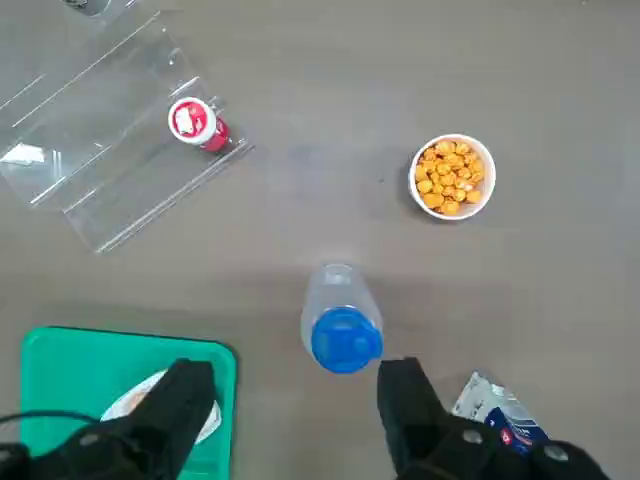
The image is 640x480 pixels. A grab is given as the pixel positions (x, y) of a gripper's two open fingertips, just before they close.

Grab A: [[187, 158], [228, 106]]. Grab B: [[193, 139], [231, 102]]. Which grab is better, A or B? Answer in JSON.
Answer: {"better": "A", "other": "finger_hits_object"}

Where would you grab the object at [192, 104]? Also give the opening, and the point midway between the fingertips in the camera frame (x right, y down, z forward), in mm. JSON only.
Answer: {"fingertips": [[185, 150], [213, 100]], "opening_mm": 75, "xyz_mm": [-162, -156, 505]}

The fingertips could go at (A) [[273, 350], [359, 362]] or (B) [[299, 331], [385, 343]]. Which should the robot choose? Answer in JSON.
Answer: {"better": "B", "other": "finger_hits_object"}

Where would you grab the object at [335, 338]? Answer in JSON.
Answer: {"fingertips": [[297, 334], [385, 324]]}

